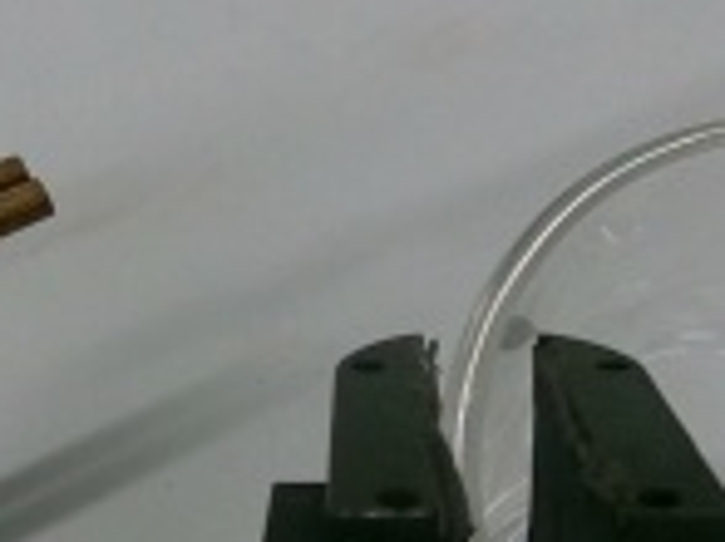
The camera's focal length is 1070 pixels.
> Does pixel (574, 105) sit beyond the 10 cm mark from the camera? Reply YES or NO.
YES
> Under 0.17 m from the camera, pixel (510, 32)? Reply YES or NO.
NO
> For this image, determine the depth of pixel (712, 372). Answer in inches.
Pixel (712, 372) sits about 7.1 in away.
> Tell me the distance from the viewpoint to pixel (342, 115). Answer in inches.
It's roughly 8.2 in from the lens.
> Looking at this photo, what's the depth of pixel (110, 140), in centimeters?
It's 20.2 cm away.
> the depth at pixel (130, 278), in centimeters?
Depth: 18.6 cm.
